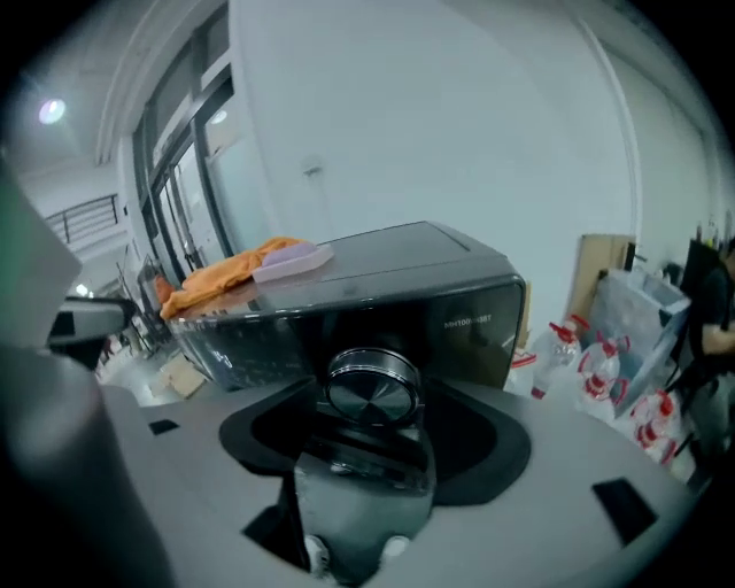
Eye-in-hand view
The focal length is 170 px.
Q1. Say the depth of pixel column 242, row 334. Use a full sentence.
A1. Judging by eye, pixel column 242, row 334 is 5.2 inches from the camera.

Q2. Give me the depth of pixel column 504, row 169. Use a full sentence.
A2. Along the camera's viewing axis, pixel column 504, row 169 is 21.3 inches out.

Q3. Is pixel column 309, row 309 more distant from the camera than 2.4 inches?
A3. yes

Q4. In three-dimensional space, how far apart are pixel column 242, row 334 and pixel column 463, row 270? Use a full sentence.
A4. Taking depth into account, pixel column 242, row 334 and pixel column 463, row 270 are 7.1 inches apart.

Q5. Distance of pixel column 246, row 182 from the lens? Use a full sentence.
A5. Pixel column 246, row 182 is at a depth of 45.2 inches.

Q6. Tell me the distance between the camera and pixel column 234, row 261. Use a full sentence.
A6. The camera sees pixel column 234, row 261 at a depth of 11.5 inches.

